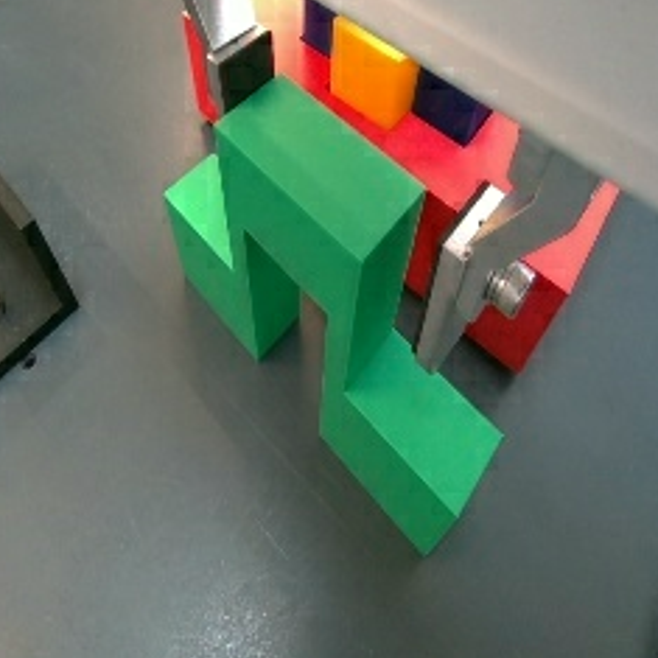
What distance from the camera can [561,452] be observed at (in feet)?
0.674

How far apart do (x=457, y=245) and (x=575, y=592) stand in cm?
13.8

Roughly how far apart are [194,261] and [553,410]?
182mm

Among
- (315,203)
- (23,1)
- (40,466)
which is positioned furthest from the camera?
(23,1)

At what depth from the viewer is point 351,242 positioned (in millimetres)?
119

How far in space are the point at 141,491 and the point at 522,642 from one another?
0.162m

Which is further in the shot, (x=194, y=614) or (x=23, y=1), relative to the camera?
(x=23, y=1)

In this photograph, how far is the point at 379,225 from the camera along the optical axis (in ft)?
0.401

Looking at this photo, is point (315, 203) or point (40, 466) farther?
point (40, 466)

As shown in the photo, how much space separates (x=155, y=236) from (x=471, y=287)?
7.57 inches

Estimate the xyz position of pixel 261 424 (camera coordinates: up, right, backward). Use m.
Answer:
(-0.033, -0.031, -0.202)

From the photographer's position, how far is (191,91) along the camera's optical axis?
0.992 feet

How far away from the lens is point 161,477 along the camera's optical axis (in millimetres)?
188

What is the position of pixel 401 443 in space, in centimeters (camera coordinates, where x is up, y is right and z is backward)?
(-3.0, 2.6, -15.5)

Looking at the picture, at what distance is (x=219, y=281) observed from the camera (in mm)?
200

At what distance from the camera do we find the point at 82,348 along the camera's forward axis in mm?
212

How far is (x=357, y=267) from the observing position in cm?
11.9

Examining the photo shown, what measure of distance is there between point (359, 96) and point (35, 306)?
7.12 inches

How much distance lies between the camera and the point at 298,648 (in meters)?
0.165

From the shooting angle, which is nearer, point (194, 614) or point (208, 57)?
point (208, 57)

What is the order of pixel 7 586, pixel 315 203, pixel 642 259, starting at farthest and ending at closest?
pixel 642 259
pixel 7 586
pixel 315 203

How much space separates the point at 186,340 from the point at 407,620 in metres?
0.140

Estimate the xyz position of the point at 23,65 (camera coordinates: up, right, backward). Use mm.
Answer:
(143, -220, -305)
